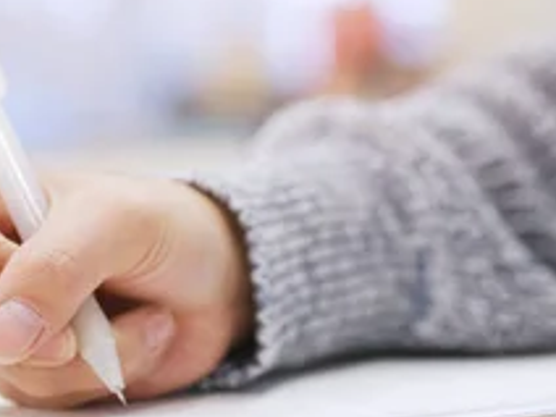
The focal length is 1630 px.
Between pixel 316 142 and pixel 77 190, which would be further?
pixel 316 142

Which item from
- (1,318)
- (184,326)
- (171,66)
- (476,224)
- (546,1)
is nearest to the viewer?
(1,318)

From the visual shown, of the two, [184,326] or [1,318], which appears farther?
[184,326]

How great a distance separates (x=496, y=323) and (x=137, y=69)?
3.40 meters

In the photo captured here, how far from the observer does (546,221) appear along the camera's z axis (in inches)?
25.9

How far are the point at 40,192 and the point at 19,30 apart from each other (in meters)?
3.48

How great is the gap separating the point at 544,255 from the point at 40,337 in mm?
290

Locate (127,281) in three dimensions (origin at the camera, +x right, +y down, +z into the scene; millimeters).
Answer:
(-43, 21, 472)

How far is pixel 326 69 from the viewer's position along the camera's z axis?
3187 mm

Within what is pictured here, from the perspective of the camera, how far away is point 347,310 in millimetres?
553

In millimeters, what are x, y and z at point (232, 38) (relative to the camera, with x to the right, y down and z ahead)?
(-117, -436, 4159)

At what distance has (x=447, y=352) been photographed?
601mm

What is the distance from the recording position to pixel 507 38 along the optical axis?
7.59 ft

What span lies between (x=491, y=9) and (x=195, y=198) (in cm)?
189

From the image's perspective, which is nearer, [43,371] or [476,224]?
[43,371]

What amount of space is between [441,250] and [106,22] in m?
3.52

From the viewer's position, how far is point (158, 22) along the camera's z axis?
414cm

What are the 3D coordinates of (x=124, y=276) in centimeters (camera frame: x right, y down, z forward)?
(-4, 2, 47)

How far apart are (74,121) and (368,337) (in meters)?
3.04

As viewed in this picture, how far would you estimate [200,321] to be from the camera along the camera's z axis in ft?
1.62

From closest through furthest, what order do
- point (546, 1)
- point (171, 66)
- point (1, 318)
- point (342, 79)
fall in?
point (1, 318) → point (546, 1) → point (342, 79) → point (171, 66)

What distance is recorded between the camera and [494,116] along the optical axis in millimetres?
678

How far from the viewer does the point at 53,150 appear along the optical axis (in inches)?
116
